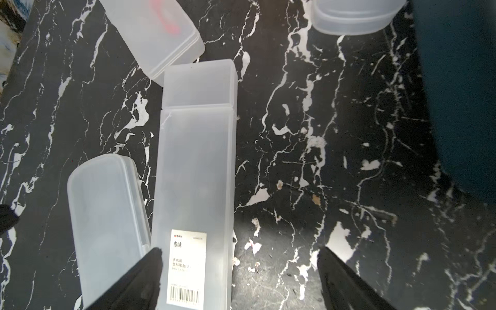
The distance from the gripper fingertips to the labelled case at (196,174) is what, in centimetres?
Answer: Approximately 7.6 centimetres.
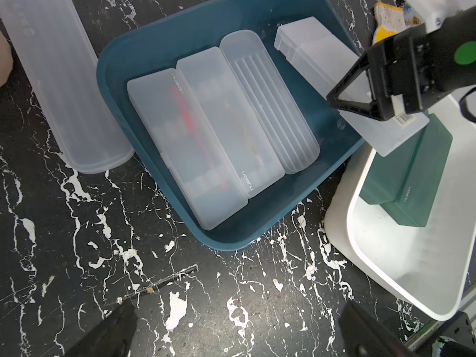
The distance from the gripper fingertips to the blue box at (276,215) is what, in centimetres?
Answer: Approximately 16.3 centimetres.
